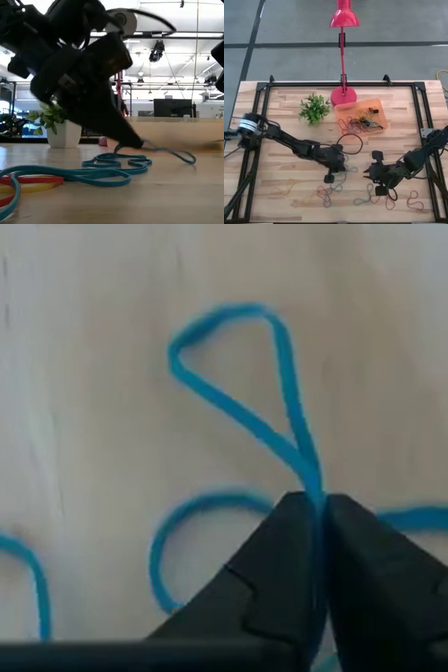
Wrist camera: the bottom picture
what's the gap in depth from the point at (x=176, y=555) to the point at (x=141, y=343)
(Unit: inches) A rough figure will do. Number only.
=> 1
distance from camera to the point at (x=306, y=524), in inches? A rough figure will do. Number only.
=> 4
Tell me the distance from the viewpoint to the point at (x=48, y=393). (Unit: inches) A rough figure will do. Number only.
=> 5
distance from camera to the point at (x=260, y=535), in inches? A rough figure will do. Number only.
=> 3
depth of the point at (x=425, y=317)
(Unit: inches) A rough figure will do. Number only.
=> 6
